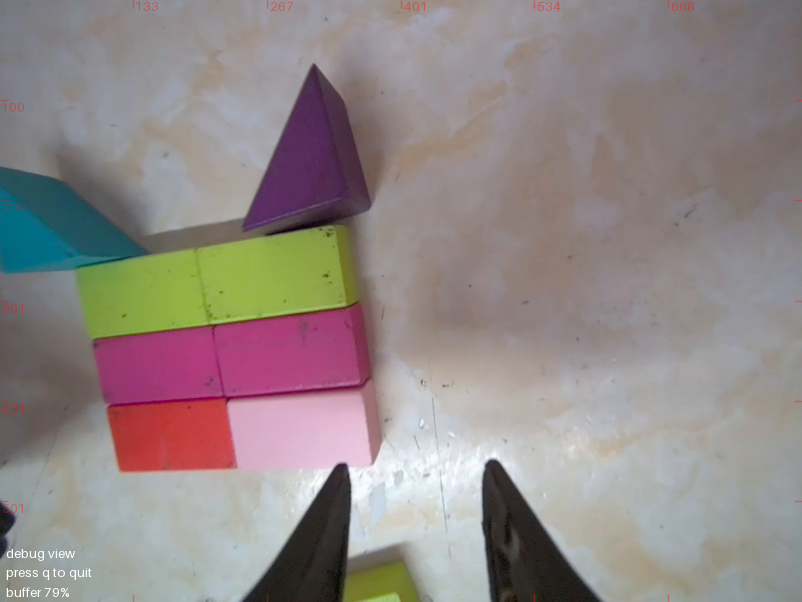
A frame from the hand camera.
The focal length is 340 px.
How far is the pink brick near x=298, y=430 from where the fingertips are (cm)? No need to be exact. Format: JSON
{"estimate_cm": 6}
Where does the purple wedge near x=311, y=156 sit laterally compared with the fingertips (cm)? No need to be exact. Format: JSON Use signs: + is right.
{"right_cm": -3}
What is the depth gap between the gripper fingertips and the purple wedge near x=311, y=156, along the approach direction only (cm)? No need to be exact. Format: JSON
{"estimate_cm": 6}
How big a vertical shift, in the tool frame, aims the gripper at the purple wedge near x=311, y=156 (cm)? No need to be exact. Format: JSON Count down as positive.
{"down_cm": -8}
